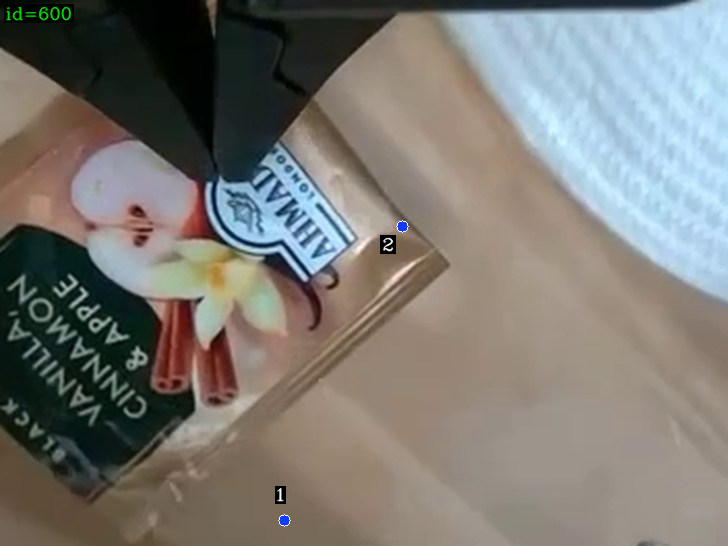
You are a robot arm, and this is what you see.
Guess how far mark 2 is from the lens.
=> It's 3.9 inches away.
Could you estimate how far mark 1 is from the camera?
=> The camera is 4.2 inches from mark 1.
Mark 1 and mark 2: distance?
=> 2.0 inches
